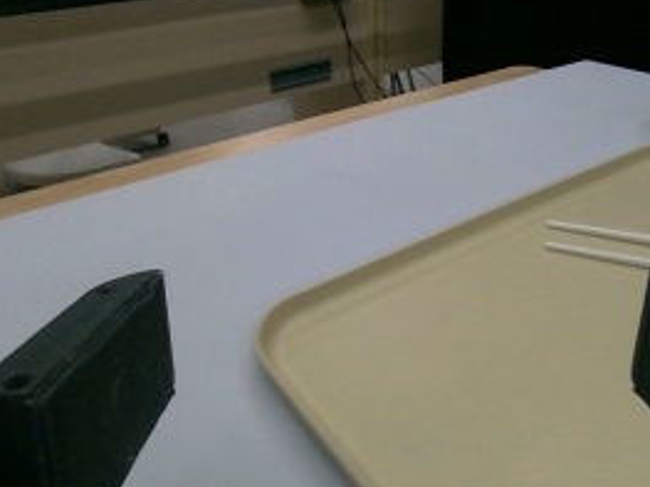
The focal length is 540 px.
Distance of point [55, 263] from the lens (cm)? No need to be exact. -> 34
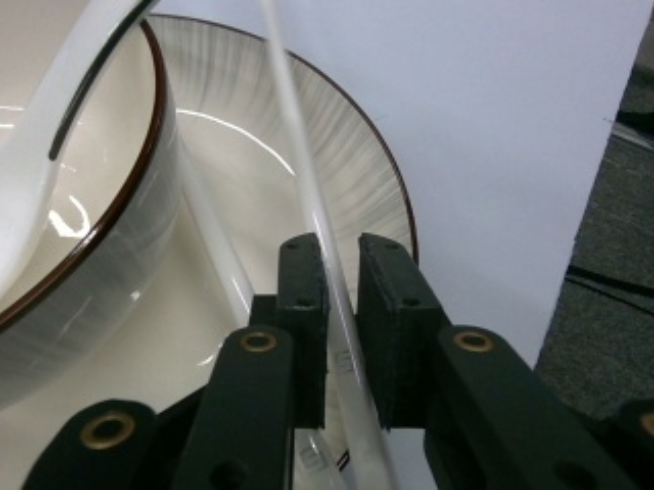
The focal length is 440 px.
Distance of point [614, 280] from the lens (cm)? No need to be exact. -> 89
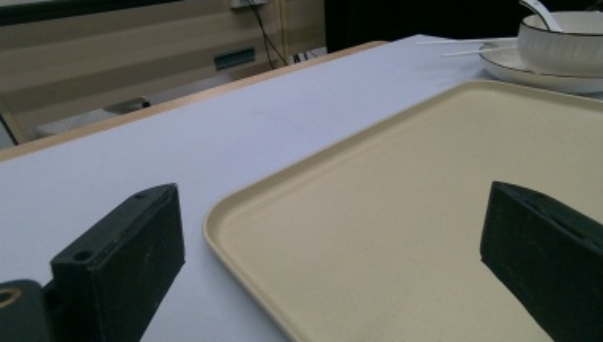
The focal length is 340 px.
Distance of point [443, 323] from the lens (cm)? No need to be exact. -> 16
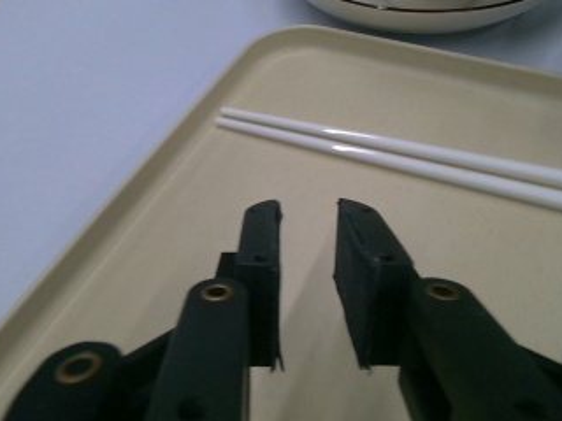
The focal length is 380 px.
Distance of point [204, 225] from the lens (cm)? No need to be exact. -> 16
